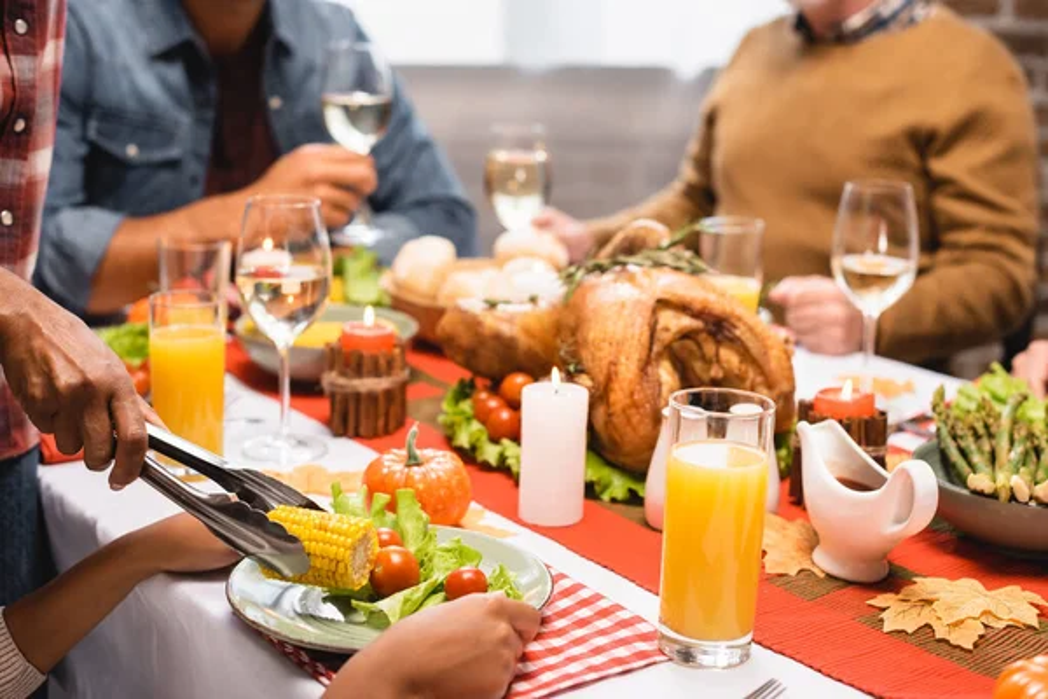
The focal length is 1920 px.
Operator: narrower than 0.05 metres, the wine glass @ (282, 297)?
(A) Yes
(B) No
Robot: B
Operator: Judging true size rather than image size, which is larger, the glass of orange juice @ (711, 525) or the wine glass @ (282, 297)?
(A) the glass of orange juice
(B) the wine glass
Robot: B
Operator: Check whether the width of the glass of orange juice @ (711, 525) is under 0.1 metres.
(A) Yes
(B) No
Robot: A
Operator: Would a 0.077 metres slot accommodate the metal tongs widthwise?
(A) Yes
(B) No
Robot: A
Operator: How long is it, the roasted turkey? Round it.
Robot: 0.3 metres
